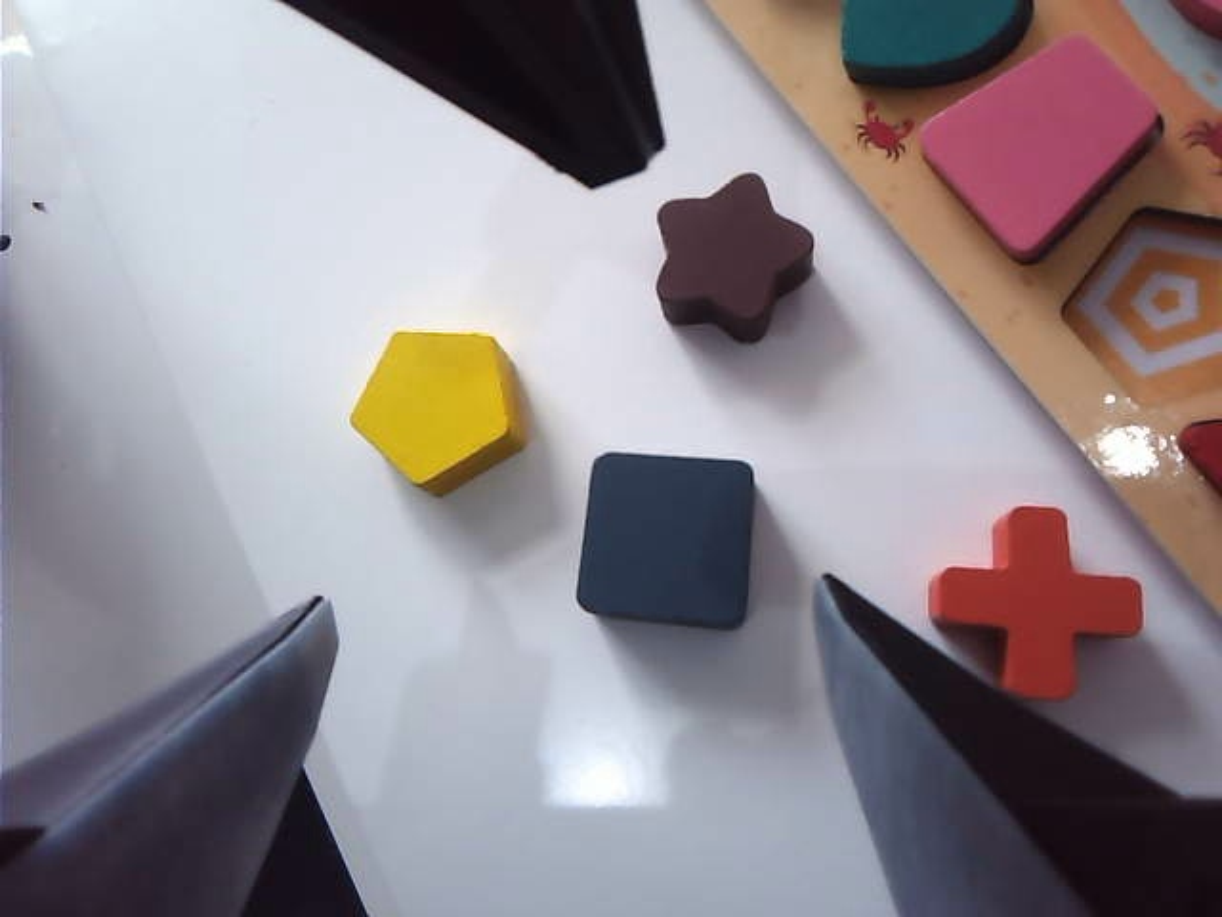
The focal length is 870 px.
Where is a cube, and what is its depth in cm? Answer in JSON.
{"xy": [667, 535], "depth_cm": 16.9}
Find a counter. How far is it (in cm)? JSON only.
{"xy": [230, 230], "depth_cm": 22.0}
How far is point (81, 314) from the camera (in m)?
0.23
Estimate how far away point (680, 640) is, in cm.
18.0
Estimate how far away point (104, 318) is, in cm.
22.3
